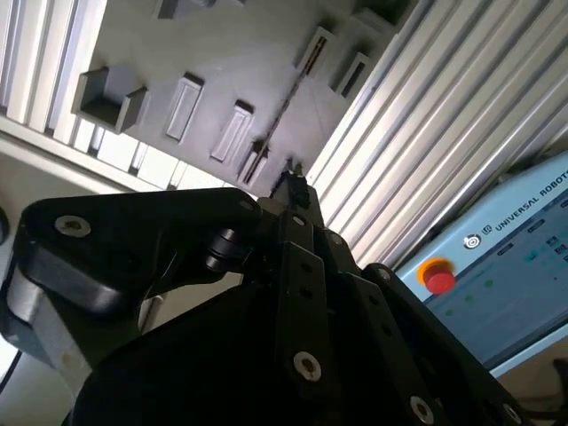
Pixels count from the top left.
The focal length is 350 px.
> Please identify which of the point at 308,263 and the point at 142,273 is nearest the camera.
The point at 142,273
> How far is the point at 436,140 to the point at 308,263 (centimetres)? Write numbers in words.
Twenty-nine centimetres
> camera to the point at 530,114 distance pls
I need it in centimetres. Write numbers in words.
Thirty-two centimetres
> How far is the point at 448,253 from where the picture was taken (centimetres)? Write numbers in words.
Thirty-six centimetres
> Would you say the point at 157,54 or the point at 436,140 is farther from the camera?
The point at 436,140
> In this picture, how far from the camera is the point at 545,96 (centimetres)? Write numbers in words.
Thirty-one centimetres
